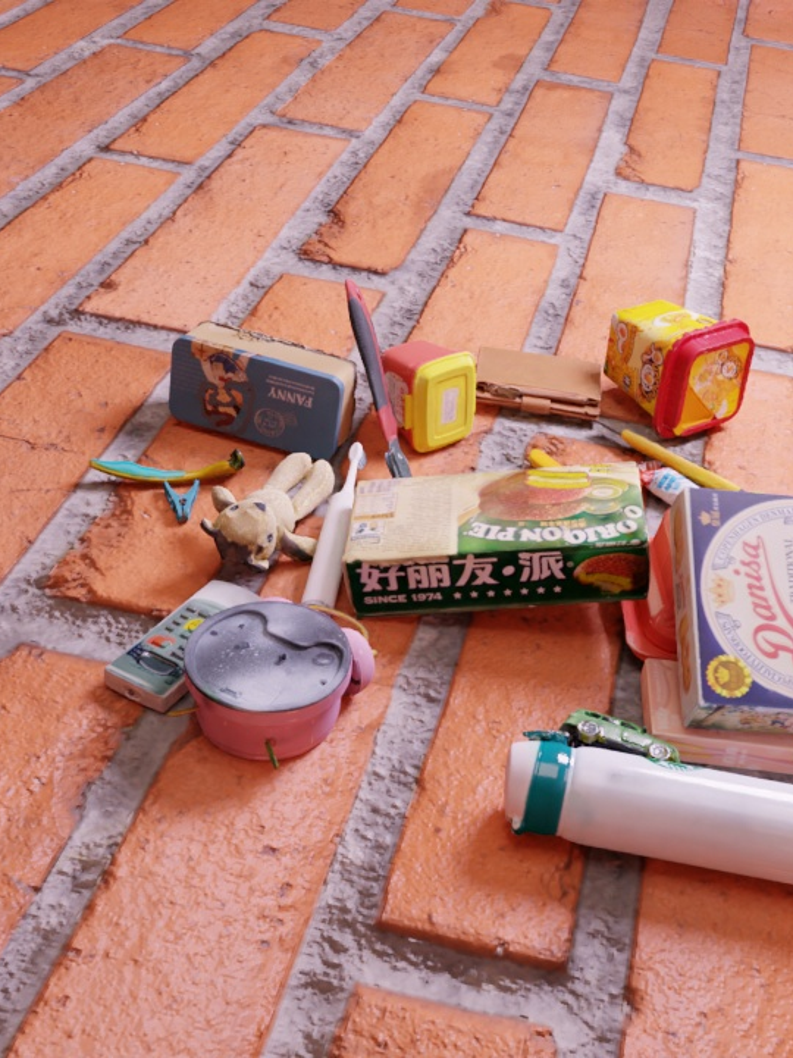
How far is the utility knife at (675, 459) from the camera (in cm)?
129.6
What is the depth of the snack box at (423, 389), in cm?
128.7
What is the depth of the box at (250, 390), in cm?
125.2
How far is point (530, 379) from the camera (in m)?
1.369
